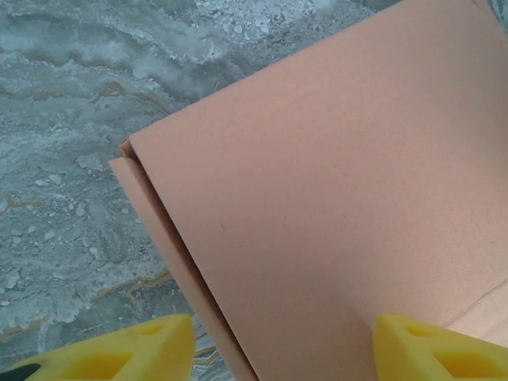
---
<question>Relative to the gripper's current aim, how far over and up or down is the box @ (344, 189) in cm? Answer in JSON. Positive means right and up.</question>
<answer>{"right_cm": 2.0, "up_cm": 2.8}</answer>
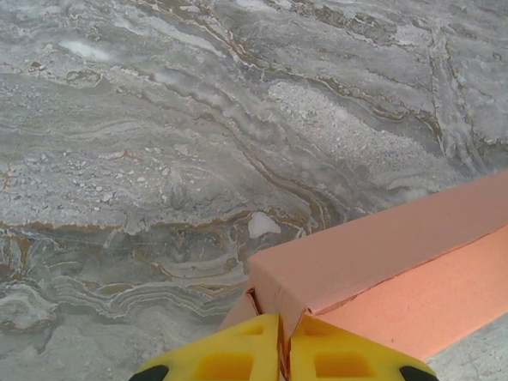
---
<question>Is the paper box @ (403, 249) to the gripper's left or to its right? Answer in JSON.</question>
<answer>{"result": "right"}</answer>
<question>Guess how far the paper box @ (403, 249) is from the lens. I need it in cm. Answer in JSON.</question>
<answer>{"result_cm": 10.5}</answer>
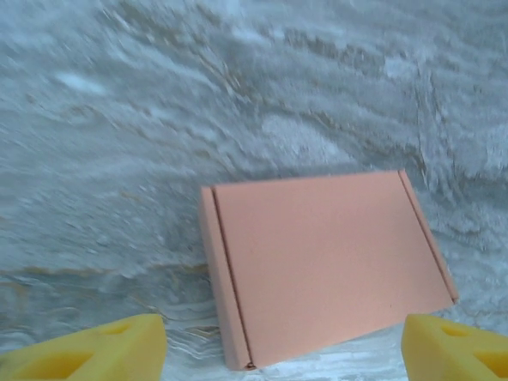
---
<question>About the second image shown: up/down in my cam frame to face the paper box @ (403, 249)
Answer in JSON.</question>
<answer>{"result": "up"}</answer>
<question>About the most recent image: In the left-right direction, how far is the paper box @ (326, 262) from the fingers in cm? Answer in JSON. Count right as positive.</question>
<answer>{"right_cm": 2.6}</answer>
